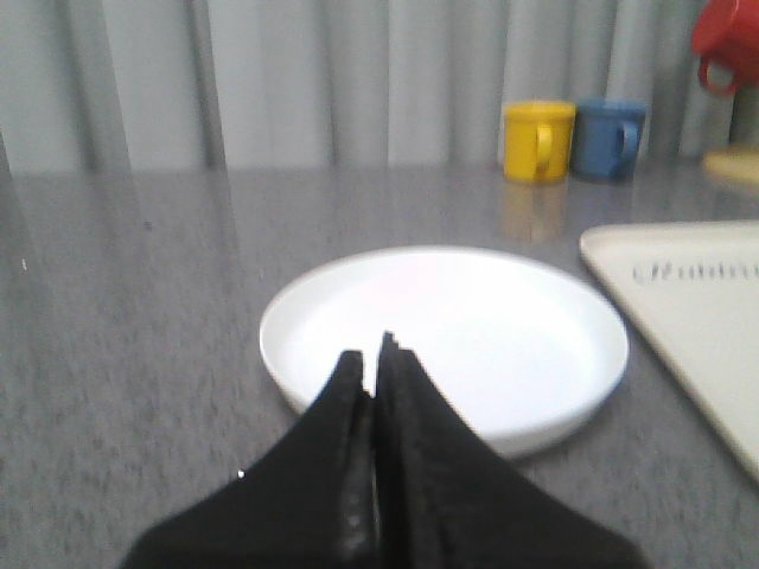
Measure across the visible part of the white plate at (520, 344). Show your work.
True span ≈ 18.0 cm
Edges: (270, 303), (619, 378)
Apparent span = sqrt((619 - 270)^2 + (378 - 303)^2) = 357 px
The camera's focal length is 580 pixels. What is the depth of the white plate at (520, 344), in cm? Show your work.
Distance = focal length * true span / apparent span = 580 * 18.0 / 357 = 29.2 cm
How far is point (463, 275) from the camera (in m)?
0.385
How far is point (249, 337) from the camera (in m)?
0.338
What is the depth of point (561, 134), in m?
0.607
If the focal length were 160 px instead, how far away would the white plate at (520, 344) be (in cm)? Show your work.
Distance = focal length * true span / apparent span = 160 * 18.0 / 357 = 8.1 cm
